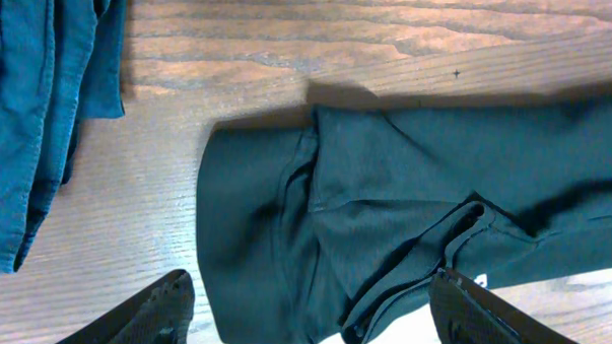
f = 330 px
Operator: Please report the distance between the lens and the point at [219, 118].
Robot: Depth: 24.0 centimeters.
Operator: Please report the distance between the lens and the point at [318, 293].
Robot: Depth: 26.1 centimeters.
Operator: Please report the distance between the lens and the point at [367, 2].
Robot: Depth: 24.0 centimeters.
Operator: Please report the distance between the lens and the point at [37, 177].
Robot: Depth: 19.7 centimeters.
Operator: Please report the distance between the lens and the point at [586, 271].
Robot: Depth: 29.6 centimeters.
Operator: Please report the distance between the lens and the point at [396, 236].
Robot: Depth: 25.4 centimeters.
